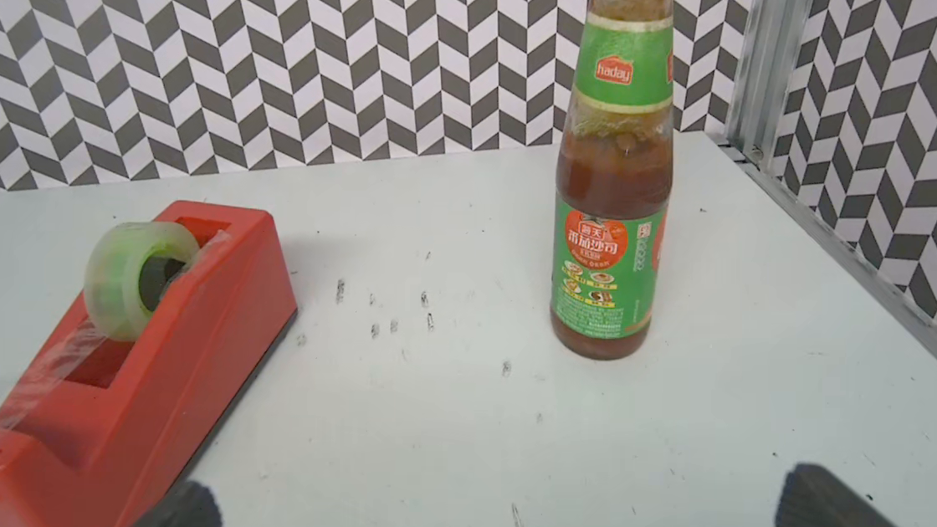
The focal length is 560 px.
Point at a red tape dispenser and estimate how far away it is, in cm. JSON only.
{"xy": [104, 391], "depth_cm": 21.4}
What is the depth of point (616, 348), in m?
0.29
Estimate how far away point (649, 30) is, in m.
0.22
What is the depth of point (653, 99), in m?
0.23
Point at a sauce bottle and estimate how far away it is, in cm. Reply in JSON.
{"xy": [614, 190], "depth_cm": 24.5}
